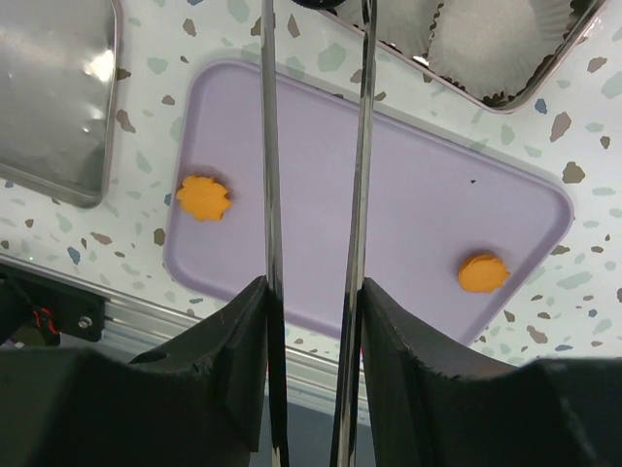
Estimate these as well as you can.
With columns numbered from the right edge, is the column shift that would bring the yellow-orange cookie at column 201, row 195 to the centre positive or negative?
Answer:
negative
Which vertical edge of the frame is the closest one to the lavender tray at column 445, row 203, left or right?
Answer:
right
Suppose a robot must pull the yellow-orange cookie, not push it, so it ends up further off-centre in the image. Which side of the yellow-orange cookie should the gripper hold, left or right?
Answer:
left
